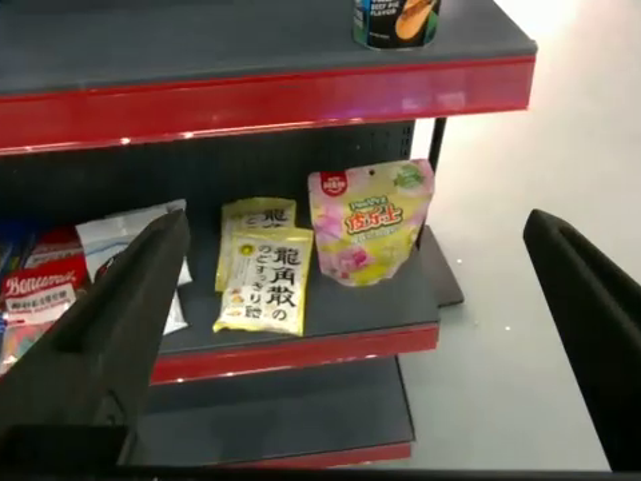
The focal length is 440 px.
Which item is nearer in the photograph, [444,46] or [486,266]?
[444,46]

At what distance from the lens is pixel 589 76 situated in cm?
197.0

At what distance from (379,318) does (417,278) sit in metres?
0.101

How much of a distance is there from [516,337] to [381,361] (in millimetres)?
432

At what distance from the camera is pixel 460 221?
4.901ft

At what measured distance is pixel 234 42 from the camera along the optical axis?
1.125 ft

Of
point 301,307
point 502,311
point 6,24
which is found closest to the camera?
point 6,24

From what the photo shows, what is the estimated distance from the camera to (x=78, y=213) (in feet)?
2.606

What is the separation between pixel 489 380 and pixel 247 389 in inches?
24.34

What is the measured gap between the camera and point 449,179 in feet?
5.271

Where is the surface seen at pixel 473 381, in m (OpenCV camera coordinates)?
(0.397, 0.365, 1.128)

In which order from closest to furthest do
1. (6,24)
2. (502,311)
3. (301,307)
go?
(6,24)
(301,307)
(502,311)

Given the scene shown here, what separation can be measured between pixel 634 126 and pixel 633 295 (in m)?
2.159

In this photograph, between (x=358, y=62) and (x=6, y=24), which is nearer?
(x=358, y=62)

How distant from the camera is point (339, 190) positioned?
0.580 metres

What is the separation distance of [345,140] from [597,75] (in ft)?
5.985

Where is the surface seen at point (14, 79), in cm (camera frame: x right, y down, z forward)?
(-21.9, -11.5, 31.3)

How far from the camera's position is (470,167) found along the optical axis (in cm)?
164.0

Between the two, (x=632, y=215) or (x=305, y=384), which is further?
(x=632, y=215)

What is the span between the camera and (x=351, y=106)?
326 millimetres

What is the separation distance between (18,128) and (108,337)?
30.9 cm

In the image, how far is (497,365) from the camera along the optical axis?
116.0cm

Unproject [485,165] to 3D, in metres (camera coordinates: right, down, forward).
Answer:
(0.625, -0.284, 1.651)
